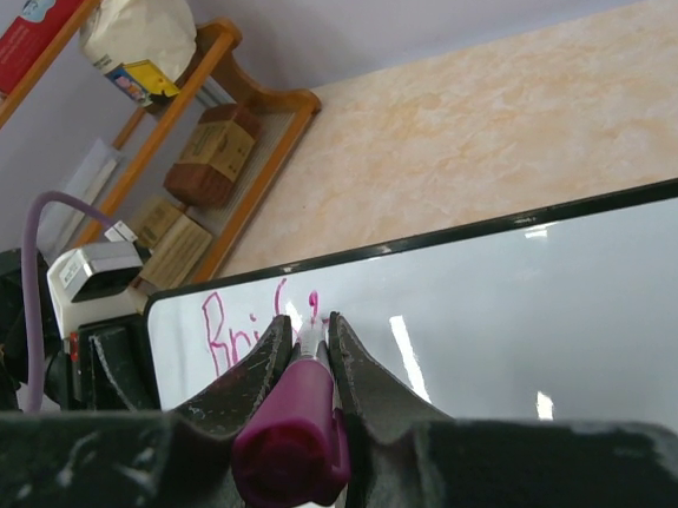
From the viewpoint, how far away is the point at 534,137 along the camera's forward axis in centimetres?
42.9

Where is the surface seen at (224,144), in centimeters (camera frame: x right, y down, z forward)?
(-16.4, -15.7, 66.0)

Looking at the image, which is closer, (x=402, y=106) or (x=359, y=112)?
(x=402, y=106)

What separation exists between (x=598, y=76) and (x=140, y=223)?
57.8 centimetres

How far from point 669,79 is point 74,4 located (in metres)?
0.621

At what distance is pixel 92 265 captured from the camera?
11.73 inches

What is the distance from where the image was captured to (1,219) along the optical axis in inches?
25.80

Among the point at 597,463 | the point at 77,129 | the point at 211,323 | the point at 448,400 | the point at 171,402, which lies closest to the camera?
the point at 597,463

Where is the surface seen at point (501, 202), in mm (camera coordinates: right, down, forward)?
(144, -46, 414)

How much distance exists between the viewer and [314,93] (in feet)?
2.163

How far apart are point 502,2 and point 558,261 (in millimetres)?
478

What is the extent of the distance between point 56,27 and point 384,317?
565mm

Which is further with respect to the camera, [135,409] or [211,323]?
[135,409]

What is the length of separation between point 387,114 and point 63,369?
0.447 meters

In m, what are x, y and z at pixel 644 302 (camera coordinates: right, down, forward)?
(0.092, 0.015, 0.140)

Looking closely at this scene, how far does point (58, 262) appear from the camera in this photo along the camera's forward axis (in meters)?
0.305

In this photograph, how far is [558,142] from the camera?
410 mm

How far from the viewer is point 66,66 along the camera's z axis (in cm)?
70.2

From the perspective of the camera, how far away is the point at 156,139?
56.1cm

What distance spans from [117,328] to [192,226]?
30.5 centimetres

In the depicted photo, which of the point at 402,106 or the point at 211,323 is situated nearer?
the point at 211,323

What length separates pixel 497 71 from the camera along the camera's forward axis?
1.652 ft

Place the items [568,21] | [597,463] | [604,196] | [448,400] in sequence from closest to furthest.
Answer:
[597,463]
[604,196]
[448,400]
[568,21]
